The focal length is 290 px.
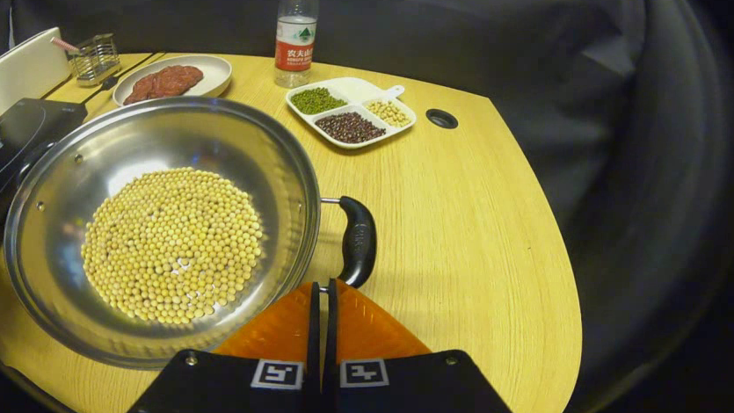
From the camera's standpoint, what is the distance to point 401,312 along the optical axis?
8.42 inches

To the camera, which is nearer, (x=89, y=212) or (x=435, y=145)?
(x=89, y=212)

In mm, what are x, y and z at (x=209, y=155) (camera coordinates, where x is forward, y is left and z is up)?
(235, 150, 52)

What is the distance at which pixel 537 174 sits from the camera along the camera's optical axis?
626 millimetres

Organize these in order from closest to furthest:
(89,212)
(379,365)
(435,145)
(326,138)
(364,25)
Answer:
(379,365), (89,212), (326,138), (435,145), (364,25)

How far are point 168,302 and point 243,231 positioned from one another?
3.63 inches

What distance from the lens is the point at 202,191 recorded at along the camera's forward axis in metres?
0.224

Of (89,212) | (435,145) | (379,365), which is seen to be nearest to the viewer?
(379,365)

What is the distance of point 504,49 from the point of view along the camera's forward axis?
0.438m

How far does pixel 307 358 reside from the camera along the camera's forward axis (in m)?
0.084

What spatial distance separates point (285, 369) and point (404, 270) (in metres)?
0.180

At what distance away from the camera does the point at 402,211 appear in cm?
28.6

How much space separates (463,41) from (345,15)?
0.237 m

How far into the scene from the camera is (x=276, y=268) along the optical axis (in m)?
0.191

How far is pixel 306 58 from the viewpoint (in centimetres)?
37.4

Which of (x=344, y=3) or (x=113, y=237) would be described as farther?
(x=344, y=3)

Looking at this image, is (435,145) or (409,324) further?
(435,145)

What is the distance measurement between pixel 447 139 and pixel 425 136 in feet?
0.122

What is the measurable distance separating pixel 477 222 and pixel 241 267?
0.240 m

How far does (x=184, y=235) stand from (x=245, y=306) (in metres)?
0.085

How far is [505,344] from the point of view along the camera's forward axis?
0.672ft

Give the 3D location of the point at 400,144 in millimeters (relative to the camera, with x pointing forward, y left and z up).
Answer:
(361, -45, 91)

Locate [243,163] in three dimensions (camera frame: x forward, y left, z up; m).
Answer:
(0.233, 0.111, 0.043)
